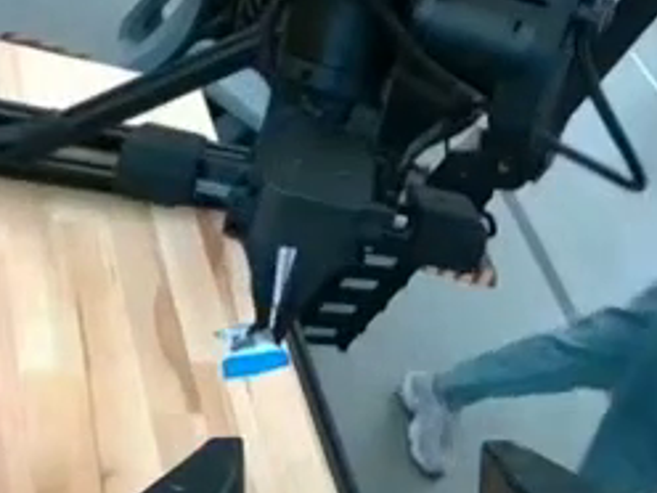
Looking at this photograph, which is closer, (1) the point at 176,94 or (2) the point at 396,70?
(2) the point at 396,70

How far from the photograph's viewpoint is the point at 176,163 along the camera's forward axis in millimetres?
417

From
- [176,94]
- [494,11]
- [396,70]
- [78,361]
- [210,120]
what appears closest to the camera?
[494,11]

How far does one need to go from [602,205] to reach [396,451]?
1820 mm

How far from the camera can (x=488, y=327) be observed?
2.445 meters

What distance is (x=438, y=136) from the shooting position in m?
0.411

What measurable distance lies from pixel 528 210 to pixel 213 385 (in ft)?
8.248

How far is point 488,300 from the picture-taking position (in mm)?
2538

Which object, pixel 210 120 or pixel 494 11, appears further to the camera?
pixel 210 120

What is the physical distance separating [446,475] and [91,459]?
4.981 ft

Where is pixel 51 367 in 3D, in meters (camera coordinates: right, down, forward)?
(-0.196, 0.085, 0.593)

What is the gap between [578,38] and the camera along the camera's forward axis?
38.3 centimetres

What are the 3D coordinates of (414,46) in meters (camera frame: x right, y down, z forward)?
(0.037, -0.087, 0.389)

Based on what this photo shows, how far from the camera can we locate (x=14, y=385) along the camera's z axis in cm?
56.7

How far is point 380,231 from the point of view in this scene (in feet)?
1.277

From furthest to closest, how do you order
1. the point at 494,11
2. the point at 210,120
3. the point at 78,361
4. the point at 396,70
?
the point at 210,120, the point at 78,361, the point at 396,70, the point at 494,11

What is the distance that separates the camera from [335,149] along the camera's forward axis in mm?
404

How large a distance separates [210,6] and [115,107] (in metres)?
0.776

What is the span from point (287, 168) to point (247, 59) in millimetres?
327

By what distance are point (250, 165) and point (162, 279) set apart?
0.961 feet

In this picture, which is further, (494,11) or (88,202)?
(88,202)

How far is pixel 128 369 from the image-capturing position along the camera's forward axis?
62.6 centimetres

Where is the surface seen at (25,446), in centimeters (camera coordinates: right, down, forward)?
(-19.8, 13.0, 54.0)
